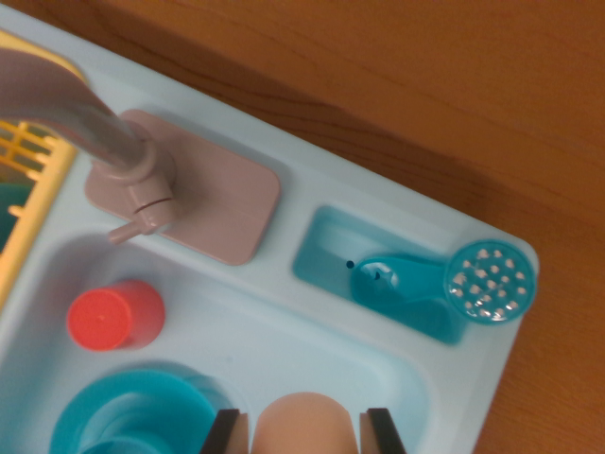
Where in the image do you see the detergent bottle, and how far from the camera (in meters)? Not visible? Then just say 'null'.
null
Tell me the distance from the camera to point (187,34). No need to be exact.
0.39 m.
Distance from camera to the grey faucet located at (123,160): does it exceed 0.1 m? Not visible? Then just say 'null'.
Yes.
Find the depth of point (72,291). No need to be exact.
Depth: 0.32 m.
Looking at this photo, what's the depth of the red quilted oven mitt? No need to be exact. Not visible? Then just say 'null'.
null
Find the yellow rack. Give the pixel, then the depth in meters. Not visible? Then just say 'null'.
(28,160), 0.32 m
Which object has the greater depth, the teal strainer scoop or point (205,411)? Not visible? Then just say 'null'.
I think point (205,411).
